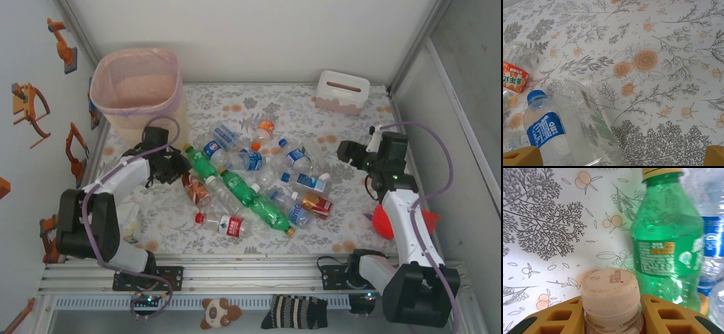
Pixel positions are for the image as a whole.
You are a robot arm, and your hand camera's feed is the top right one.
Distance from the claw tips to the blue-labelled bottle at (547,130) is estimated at 19.0 cm.
